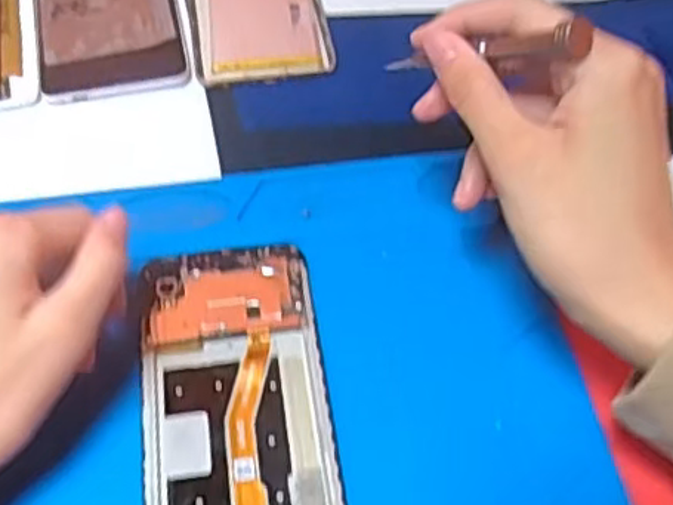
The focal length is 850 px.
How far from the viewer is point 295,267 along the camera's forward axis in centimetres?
36.9

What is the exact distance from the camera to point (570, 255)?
275 mm

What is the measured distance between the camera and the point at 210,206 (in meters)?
0.39

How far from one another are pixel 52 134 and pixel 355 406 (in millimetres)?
210

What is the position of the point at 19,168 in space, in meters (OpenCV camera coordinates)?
(-0.155, -0.041, 0.416)

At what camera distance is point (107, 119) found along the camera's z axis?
43.0 centimetres

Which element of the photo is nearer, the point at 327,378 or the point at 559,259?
the point at 559,259

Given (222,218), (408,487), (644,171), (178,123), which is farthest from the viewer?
(178,123)

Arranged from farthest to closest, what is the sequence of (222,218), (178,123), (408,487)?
(178,123) → (222,218) → (408,487)

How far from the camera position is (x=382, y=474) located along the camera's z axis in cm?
32.3

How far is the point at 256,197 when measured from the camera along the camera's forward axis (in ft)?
1.31

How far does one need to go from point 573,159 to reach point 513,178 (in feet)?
0.06

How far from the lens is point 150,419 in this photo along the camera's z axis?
0.33 m

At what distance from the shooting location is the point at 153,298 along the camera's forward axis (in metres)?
0.36

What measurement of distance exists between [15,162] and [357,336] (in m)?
0.19

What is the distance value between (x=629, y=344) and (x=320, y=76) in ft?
0.78

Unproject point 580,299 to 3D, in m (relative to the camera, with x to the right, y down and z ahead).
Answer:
(0.078, 0.015, 0.275)

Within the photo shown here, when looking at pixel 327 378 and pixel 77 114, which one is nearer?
pixel 327 378

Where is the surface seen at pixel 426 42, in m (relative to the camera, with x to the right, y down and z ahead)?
(0.033, -0.076, 0.308)

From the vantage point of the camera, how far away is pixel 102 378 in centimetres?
33.8

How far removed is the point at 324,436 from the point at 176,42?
238mm

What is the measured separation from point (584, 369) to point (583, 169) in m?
0.10

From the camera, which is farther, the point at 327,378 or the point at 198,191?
the point at 198,191
